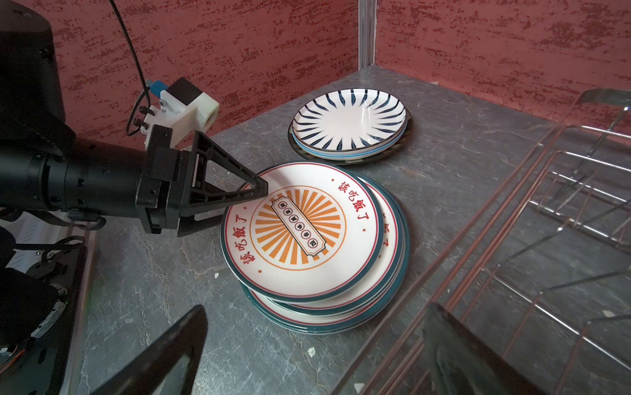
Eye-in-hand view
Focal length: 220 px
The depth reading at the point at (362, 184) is 284 mm.
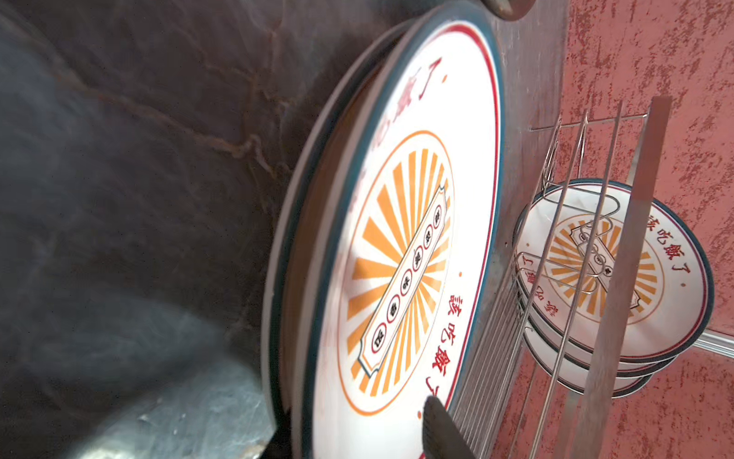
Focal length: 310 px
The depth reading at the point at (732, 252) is 544 mm.
